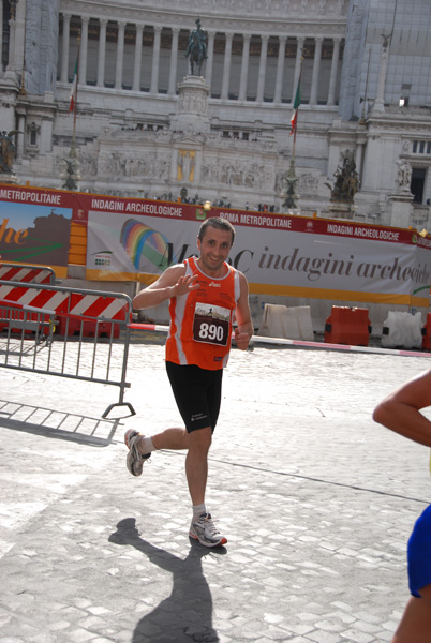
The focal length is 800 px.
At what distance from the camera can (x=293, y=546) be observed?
4184mm

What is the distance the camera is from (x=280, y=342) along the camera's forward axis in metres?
11.8

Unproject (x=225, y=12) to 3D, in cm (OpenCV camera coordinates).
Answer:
(98, -2982, 7756)

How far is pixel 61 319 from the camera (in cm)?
1367

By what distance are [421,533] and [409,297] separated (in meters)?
15.6

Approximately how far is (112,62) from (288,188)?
46982 millimetres

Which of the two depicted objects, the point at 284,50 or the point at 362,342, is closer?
the point at 362,342

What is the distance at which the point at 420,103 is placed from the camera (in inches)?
2734

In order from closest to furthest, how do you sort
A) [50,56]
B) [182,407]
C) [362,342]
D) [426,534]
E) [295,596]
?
1. [426,534]
2. [295,596]
3. [182,407]
4. [362,342]
5. [50,56]

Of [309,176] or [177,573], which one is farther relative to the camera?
[309,176]

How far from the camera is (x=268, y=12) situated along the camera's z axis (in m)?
77.4

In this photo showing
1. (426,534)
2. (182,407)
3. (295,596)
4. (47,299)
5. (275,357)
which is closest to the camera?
(426,534)

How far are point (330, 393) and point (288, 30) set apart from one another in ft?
240

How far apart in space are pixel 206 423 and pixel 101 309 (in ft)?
15.4

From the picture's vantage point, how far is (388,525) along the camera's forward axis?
4645mm

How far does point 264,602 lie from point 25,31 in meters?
74.5

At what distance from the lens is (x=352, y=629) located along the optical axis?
323 centimetres

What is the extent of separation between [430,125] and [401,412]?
2432 inches

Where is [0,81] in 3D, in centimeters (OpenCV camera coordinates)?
(-1614, -1799, 6041)

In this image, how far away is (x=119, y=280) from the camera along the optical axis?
51.9ft

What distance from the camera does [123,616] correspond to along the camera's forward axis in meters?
3.21

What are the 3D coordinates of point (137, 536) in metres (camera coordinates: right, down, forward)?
(-0.41, 1.12, 4.20)

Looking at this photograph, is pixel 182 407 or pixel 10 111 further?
pixel 10 111
